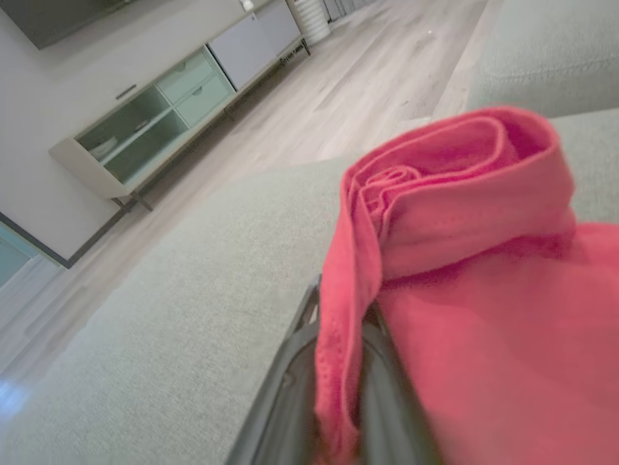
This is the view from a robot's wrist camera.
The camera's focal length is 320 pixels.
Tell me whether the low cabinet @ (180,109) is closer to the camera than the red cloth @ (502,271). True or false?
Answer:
false
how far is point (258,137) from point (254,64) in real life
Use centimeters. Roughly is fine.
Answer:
about 83 centimeters
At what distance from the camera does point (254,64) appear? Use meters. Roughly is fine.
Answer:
about 2.39 meters
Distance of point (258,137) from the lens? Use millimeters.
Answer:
about 1889 millimeters
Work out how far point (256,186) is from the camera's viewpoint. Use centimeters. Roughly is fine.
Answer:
about 42 centimeters
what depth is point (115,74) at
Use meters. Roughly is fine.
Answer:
about 2.07 meters
